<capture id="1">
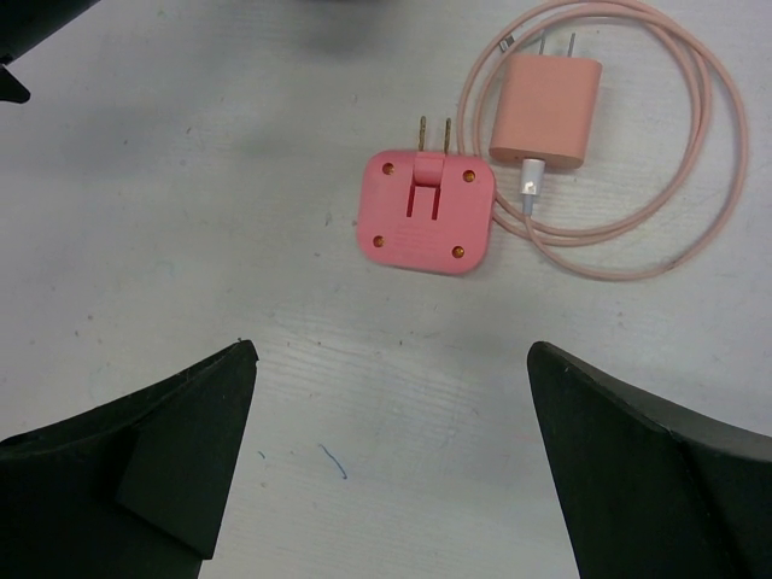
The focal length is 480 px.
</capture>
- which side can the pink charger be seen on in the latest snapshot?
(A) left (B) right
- (B)
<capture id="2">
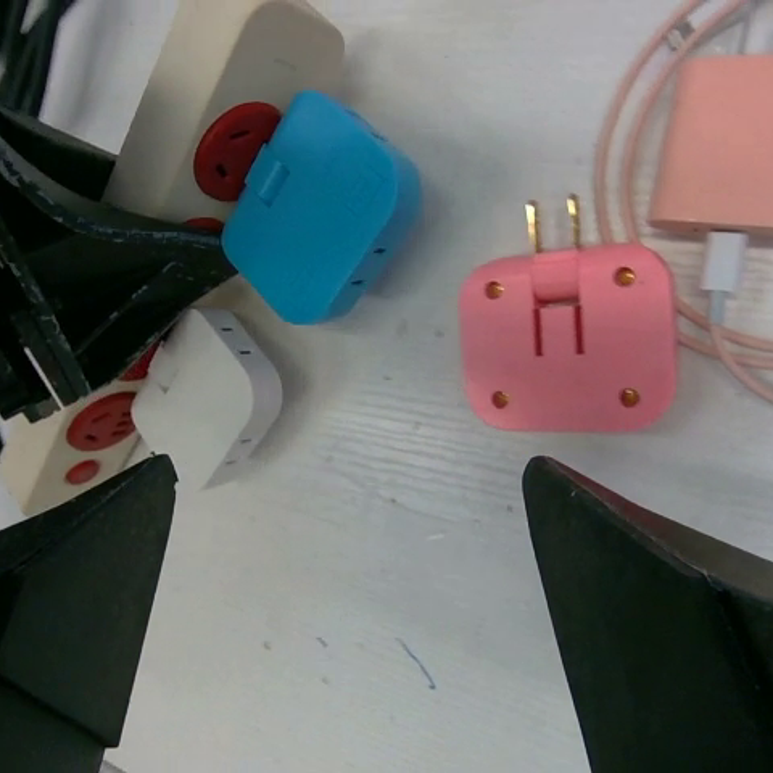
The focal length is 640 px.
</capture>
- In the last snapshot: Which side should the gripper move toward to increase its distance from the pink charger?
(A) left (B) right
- (A)
